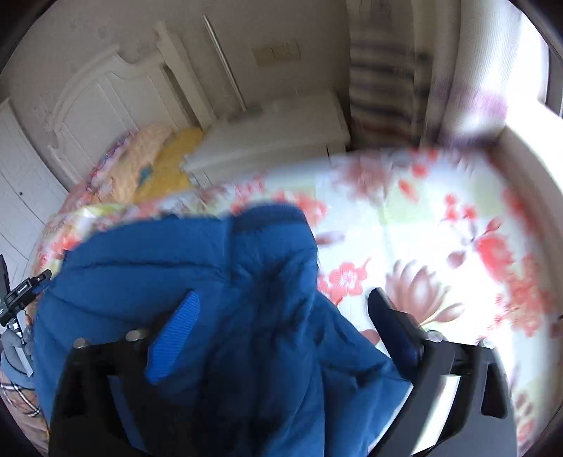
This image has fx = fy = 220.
Which one is closer to the lens, the bedspread located at (440, 246) or the white nightstand located at (278, 134), in this image?
A: the bedspread
B: the white nightstand
Answer:
A
Which one is closer to the lens, the spot at (448, 107) or the spot at (271, 162), in this image?
A: the spot at (448, 107)
B: the spot at (271, 162)
Answer:
A
Which one is closer to the lens, the spot at (107, 194) or the spot at (229, 259), in this image?
A: the spot at (107, 194)
B: the spot at (229, 259)
Answer:
B
Which one is closer to the lens, the spot at (236, 174) or the spot at (168, 114), in this image?
A: the spot at (236, 174)
B: the spot at (168, 114)
Answer:
A
How far back from the lens is the spot at (294, 154)?
A: 60.3 centimeters
B: 31.5 centimeters
Answer:
A
Find the distance between the bedspread located at (440, 246) and the white nightstand located at (278, 134).
A: 144.1 centimeters
B: 57.1 centimeters
C: 36.0 centimeters
D: 90.8 centimeters
Answer:
B
